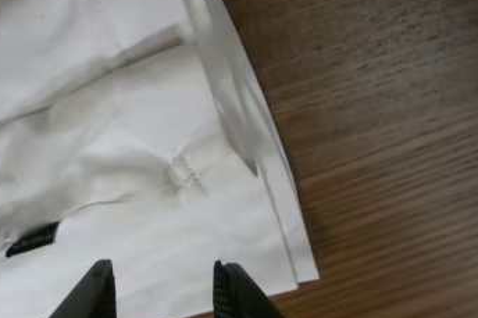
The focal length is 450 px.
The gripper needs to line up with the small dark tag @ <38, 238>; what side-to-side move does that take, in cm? 5.5 cm left, roughly.
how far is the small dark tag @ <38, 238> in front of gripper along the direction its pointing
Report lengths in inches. 2.8 in ahead.
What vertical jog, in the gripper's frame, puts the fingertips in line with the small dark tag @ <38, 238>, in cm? It's 4.8 cm down.
